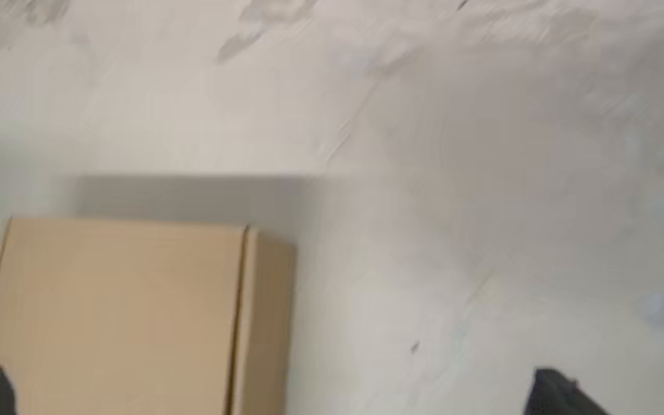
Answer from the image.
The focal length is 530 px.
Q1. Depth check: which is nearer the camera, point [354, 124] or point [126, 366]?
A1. I'd say point [126, 366].

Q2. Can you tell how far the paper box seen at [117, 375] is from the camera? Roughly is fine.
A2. The depth is 237 mm.

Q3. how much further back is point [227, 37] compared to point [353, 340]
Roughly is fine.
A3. About 52 mm.

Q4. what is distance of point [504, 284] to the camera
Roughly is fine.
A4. I'd say 246 mm.

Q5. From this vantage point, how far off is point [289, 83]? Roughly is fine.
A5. Roughly 294 mm from the viewpoint.

